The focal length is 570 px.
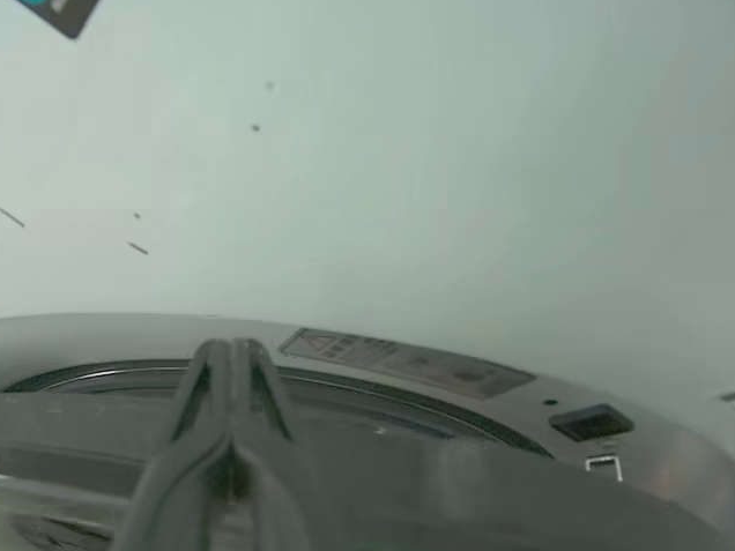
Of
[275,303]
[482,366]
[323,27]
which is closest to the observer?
[323,27]

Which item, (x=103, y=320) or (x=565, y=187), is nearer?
(x=565, y=187)

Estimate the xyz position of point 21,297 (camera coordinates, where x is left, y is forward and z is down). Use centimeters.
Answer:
(10.2, 15.2, 0.6)

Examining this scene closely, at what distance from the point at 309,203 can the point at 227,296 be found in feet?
0.130

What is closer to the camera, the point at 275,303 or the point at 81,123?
the point at 81,123

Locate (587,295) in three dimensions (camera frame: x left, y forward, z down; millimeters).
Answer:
(-52, 156, 5)

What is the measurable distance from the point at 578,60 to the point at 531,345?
0.276 ft

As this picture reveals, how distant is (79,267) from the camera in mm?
142

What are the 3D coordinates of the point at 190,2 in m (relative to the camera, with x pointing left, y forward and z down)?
(0.029, 0.094, -0.045)

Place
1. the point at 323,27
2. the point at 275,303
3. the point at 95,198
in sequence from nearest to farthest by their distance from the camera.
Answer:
1. the point at 323,27
2. the point at 95,198
3. the point at 275,303

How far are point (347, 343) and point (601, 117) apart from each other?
83 mm

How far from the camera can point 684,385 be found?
0.186 metres

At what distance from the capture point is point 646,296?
0.517 feet

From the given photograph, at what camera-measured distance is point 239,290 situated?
15.0cm

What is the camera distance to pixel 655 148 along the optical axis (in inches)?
4.80

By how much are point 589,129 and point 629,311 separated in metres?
0.061

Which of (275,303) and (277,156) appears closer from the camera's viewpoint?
(277,156)

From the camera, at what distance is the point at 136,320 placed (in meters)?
0.159

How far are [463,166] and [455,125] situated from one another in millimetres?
10

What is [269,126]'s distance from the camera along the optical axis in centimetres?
11.3

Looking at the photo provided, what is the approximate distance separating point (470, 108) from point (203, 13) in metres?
0.050

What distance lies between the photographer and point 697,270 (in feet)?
0.500

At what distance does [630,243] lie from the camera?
0.142 metres
